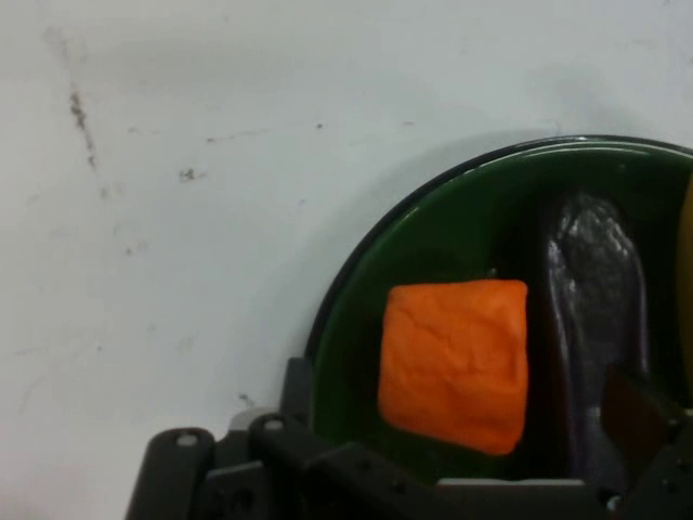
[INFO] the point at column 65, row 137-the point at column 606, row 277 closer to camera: The point at column 606, row 277.
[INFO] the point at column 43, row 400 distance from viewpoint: 0.273 m.
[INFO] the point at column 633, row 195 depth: 0.260 m.
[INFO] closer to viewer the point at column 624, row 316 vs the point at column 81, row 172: The point at column 624, row 316.
